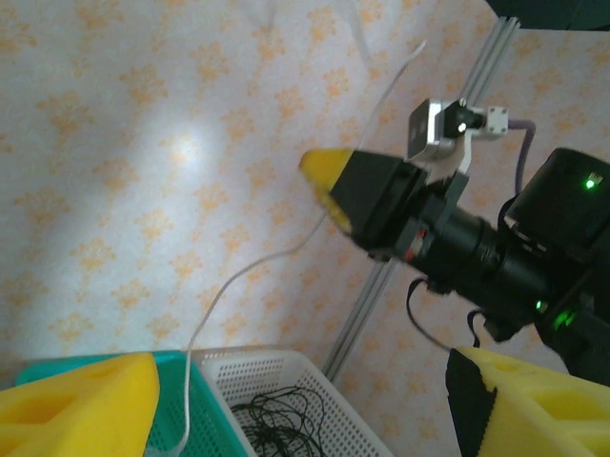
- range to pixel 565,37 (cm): 70
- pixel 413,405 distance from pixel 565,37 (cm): 81
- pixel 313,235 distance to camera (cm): 76
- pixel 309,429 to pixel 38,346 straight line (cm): 52
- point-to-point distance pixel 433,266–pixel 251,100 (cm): 41
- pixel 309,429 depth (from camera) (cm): 76
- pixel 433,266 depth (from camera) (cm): 26
